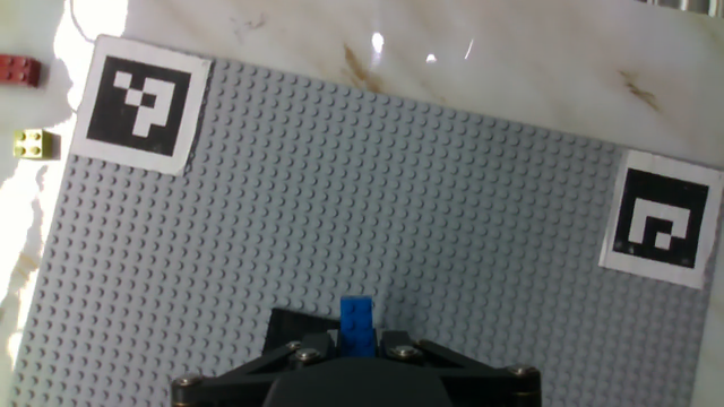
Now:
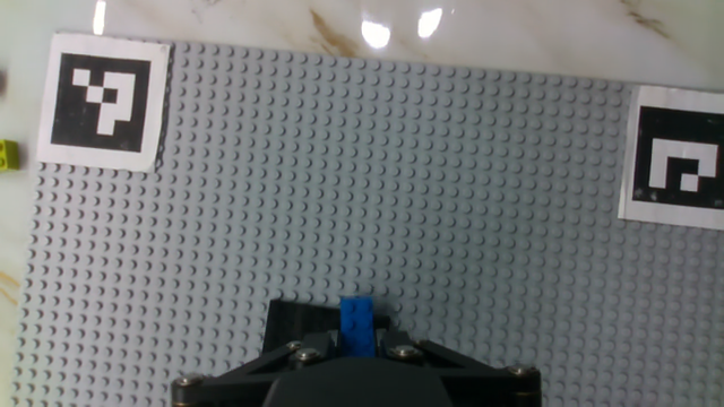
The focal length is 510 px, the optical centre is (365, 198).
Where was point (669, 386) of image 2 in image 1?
out of view
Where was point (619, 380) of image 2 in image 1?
out of view
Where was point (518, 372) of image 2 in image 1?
on the gripper
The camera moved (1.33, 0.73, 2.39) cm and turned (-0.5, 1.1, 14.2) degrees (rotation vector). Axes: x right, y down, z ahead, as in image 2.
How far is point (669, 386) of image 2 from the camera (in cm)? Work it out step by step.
Same point in image 1: out of view, so can't triangulate
Depth by eye ≈ 26.4 cm
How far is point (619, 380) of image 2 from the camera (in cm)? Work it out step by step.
Same point in image 1: out of view, so can't triangulate
Depth by eye ≈ 26.4 cm
